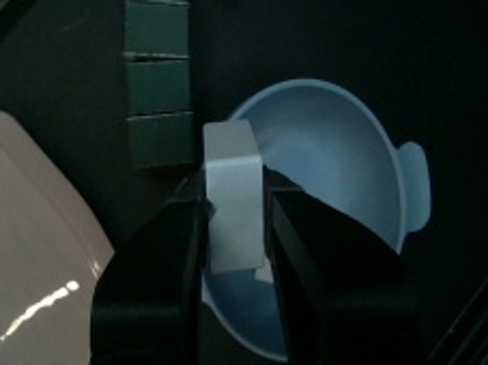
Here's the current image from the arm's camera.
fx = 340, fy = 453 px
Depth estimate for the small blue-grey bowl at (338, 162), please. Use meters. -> Estimated at 0.256 metres.
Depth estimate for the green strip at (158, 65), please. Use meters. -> Estimated at 0.215 metres.
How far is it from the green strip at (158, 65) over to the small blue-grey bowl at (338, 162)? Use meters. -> 0.144 metres or so.
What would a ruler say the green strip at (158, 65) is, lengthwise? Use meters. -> I make the green strip at (158, 65) about 0.038 metres.
